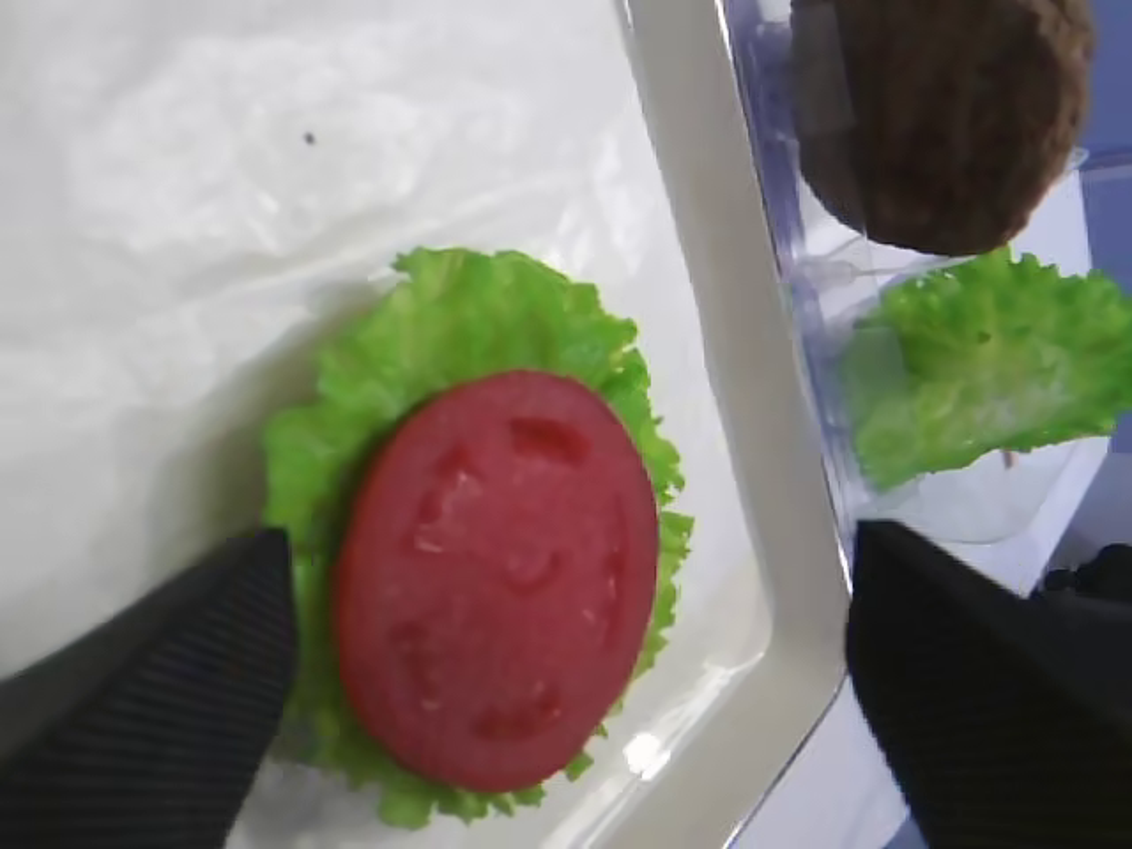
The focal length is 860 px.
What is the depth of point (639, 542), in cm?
20.2
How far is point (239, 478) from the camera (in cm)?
16.5
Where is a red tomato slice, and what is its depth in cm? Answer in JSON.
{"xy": [492, 593], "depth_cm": 17.2}
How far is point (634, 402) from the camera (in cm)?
21.6
